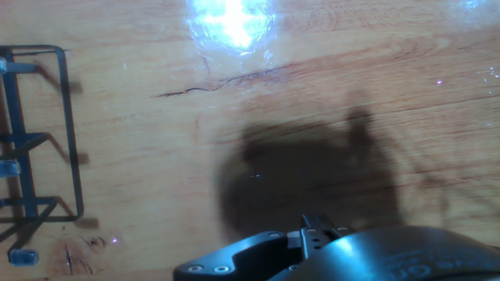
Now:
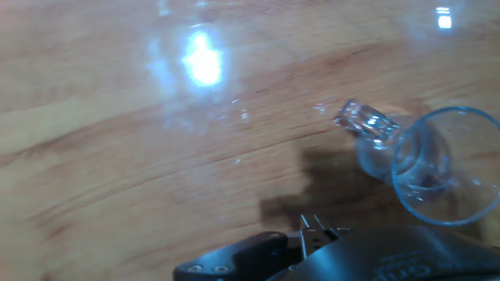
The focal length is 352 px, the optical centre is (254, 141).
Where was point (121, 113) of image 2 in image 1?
[331, 53]
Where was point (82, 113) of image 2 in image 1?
[295, 48]
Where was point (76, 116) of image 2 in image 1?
[289, 51]
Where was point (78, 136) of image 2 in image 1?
[287, 70]
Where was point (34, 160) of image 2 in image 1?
[243, 88]
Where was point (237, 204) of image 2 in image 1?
[418, 152]
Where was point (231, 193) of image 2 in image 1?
[416, 142]
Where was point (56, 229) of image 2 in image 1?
[252, 155]
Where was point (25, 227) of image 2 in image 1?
[223, 149]
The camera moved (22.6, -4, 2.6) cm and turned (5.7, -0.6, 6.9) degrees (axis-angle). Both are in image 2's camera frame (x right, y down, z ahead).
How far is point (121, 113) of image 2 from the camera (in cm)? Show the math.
In image 1: (331, 53)
Lens distortion: small
With the camera's turn undone = (331, 53) rotated by (-5.7, 0.6, -6.9) degrees = (324, 81)
Parallax in x = 324 − 121 = 203 px
Pixels from centre = 324 − 254 = 70 px
Depth = (focal length × move right − pixels from centre × move ahead) / parallax = (352 × 22.6 − 70 × 2.6) / 203 = (7955.2 − 182) / 203 = 7773.2 / 203 = 38.3 cm
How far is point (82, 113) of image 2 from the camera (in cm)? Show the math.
In image 1: (295, 48)
Lens distortion: small
With the camera's turn undone = (295, 48) rotated by (-5.7, 0.6, -6.9) degrees = (289, 80)
Parallax in x = 289 − 82 = 207 px
Pixels from centre = 289 − 254 = 35 px
Depth = (focal length × move right − pixels from centre × move ahead) / parallax = (352 × 22.6 − 35 × 2.6) / 207 = (7955.2 − 91) / 207 = 7864.2 / 207 = 38.0 cm
